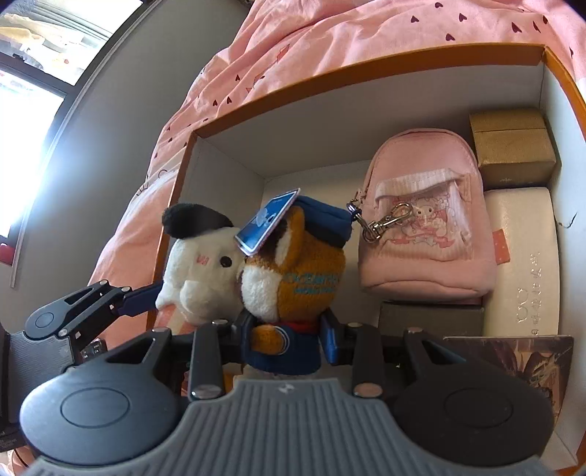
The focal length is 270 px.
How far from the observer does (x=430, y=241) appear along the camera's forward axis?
144 mm

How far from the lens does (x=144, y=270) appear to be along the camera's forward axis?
0.29 m

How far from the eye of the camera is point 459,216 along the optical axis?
0.437ft

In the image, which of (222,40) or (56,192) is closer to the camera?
(56,192)

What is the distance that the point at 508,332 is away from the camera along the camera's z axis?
123 mm

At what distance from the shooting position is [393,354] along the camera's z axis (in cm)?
8.2

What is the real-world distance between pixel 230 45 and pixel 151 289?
0.58 meters

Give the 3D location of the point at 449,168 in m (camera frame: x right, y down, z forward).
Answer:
(0.099, -0.048, 0.141)

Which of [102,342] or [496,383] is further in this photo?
[102,342]

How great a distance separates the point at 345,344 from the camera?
9.5 centimetres

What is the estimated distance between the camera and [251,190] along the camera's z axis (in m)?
0.30

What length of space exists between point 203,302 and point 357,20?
0.40 meters

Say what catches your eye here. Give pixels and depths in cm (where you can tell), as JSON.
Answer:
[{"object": "white case", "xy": [519, 263], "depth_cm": 12.8}, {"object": "pink mini backpack", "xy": [425, 227], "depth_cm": 14.8}, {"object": "gold box", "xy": [513, 146], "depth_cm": 11.8}, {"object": "dark booklet", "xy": [513, 362]}, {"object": "brown plush", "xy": [296, 271], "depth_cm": 11.7}]

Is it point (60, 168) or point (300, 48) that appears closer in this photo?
point (300, 48)

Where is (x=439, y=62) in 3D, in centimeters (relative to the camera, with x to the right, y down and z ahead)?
(8.8, -10.7, 11.4)

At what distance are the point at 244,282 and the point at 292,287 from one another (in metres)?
0.02

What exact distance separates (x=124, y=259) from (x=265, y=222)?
26.4 centimetres

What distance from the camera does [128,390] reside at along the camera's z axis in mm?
50
